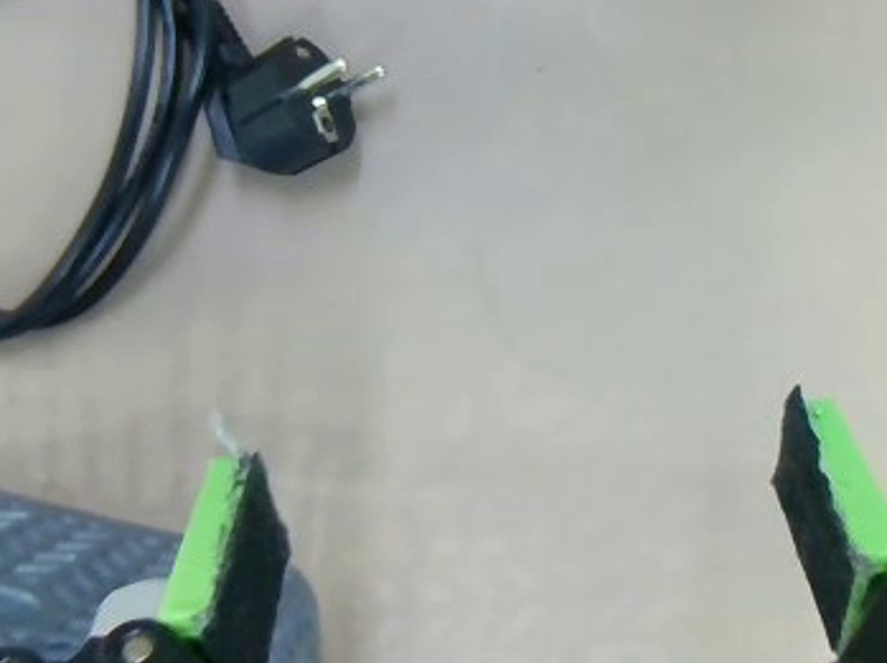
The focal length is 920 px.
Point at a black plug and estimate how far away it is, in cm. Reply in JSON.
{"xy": [278, 113], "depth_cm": 25.3}
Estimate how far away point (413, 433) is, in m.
0.28
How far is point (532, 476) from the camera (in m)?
0.28
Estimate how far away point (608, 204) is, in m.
0.28
